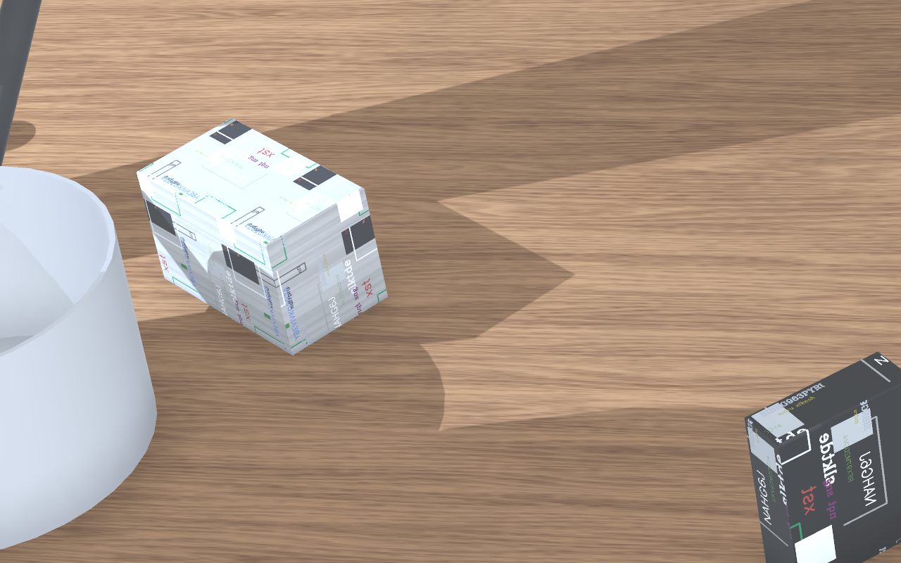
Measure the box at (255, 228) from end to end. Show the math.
Physical size ≈ 15.1 cm
Endpoints: (150, 164), (378, 302)
Apparent size = √((378 − 150)² + (302 − 164)²) = 267 px
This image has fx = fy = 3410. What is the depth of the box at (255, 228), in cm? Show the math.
Depth = focal length × physical size / apparent size = 3410 × 15.1 / 267 = 192.9 cm
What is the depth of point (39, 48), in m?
2.203
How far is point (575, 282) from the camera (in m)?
1.884
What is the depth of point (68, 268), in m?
1.883
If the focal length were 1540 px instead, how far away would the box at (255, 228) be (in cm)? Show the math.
Depth = focal length × physical size / apparent size = 1540 × 15.1 / 267 = 87.1 cm
